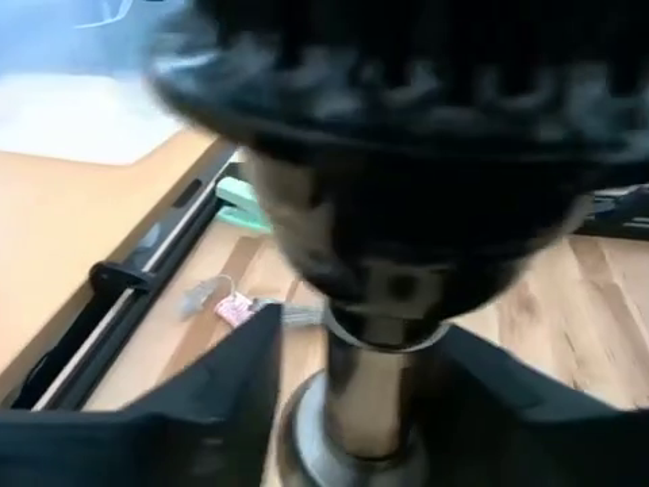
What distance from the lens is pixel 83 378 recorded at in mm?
341

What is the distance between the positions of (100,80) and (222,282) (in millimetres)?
362

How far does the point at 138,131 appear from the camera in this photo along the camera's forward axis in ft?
2.11

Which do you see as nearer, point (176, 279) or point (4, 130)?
point (176, 279)

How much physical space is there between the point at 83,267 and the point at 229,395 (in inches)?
16.32

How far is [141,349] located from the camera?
0.38 m

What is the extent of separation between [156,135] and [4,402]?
1.409ft

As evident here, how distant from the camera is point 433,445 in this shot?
3.45 inches

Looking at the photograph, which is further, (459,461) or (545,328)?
(545,328)

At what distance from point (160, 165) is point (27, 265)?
215 mm

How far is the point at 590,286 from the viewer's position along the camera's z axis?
44.7 centimetres

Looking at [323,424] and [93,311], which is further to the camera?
[93,311]

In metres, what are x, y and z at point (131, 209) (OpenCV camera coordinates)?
(-0.220, -0.039, 0.490)

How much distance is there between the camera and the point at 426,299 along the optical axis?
60 millimetres

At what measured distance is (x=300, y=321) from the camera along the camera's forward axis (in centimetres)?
40.7

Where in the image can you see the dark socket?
(411, 149)

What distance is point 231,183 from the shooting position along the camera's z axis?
0.54m

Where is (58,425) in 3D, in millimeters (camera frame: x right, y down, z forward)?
(-21, 15, 34)
